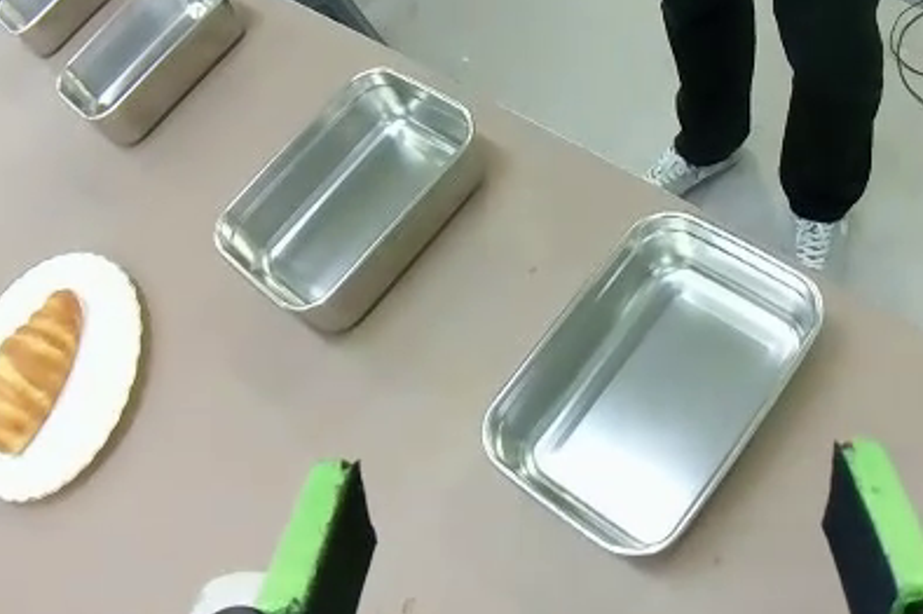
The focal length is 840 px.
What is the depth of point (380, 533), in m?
0.494
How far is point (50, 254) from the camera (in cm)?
68.6
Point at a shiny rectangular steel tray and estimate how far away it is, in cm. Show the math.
Pixel: (638, 399)
Endpoints: (554, 512), (754, 246)
Size in the image = √((754 − 554)² + (512 − 246)²) = 333 px
Physical size ≈ 19.2 cm
Depth = focal length × physical size / size in the image = 840 × 19.2 / 333 = 48.4 cm
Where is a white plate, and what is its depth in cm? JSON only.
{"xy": [76, 432], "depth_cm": 56.5}
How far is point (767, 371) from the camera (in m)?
0.495
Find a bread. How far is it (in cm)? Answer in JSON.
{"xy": [33, 362], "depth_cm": 58.3}
